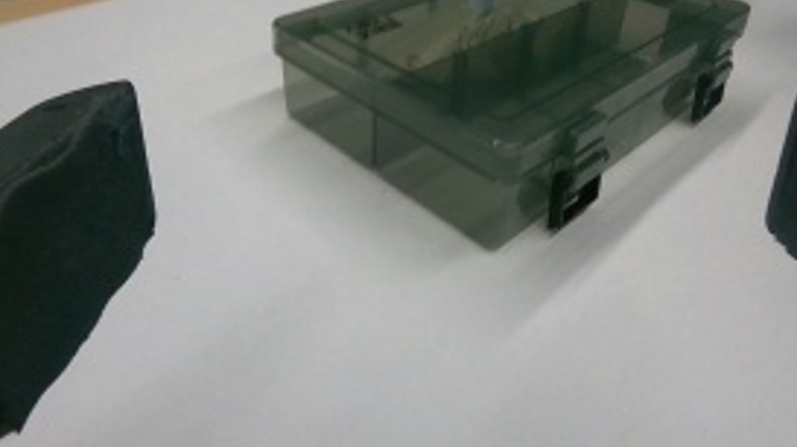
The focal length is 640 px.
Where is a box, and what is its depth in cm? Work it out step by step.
Pixel: (486, 77)
Opposite edges: (339, 145), (739, 34)
Span in pixels = √((739 - 339)² + (145 - 34)²) = 415 px
True span ≈ 19.5 cm
Distance from the camera = focal length × true span / span in pixels = 640 × 19.5 / 415 = 30.1 cm
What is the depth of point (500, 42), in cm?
28.9
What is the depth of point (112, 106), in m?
0.077
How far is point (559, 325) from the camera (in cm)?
19.8
